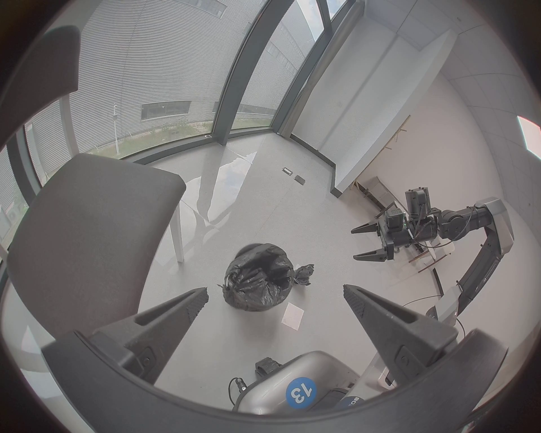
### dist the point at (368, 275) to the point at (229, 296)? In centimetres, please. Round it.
128

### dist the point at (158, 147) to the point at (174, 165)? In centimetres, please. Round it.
21

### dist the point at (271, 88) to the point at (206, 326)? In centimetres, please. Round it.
241

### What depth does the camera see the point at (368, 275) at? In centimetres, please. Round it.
111

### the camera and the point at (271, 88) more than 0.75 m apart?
yes

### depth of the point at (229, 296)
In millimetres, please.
368

